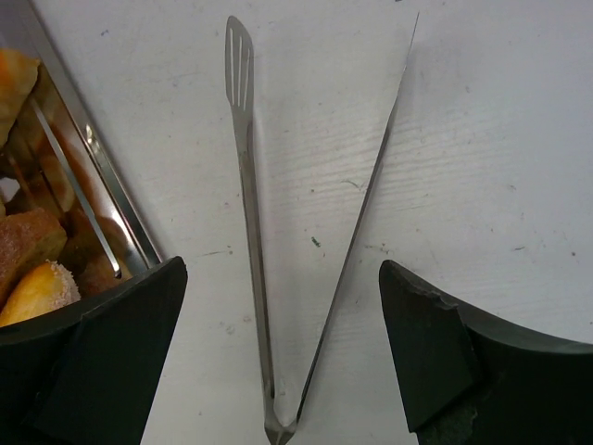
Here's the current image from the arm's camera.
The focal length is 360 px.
Suppose a robot must pull the bun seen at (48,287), not push it, so it lines up with the image centre. Which side of the bun should the gripper hold, right or left?

right

If an object at the centre and the bun were listed from right to left, would the bun be listed after or before the centre object?

after

